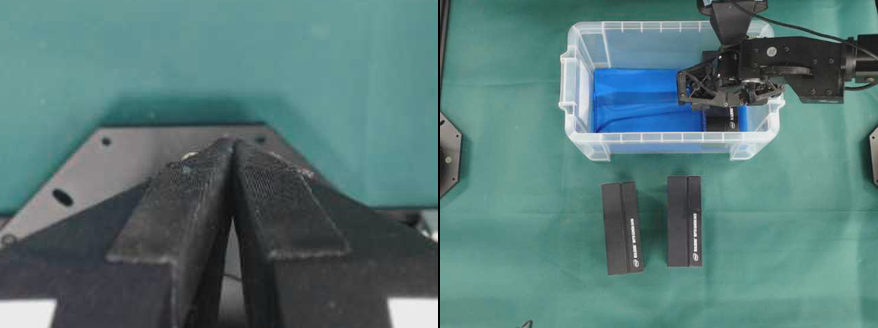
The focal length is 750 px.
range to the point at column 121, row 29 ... 385 mm
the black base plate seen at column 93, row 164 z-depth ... 397 mm
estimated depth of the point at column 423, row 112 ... 402 mm
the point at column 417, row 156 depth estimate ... 411 mm
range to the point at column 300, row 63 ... 391 mm
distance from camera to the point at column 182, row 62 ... 391 mm
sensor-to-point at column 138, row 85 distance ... 396 mm
